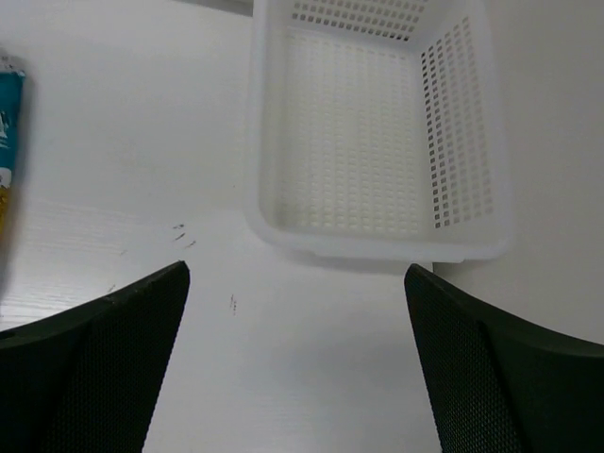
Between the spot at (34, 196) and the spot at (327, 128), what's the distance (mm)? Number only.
317
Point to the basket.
(377, 245)
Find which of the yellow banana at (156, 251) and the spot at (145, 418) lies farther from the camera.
not in the image
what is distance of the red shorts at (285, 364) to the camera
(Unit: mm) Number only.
can't see any red shorts
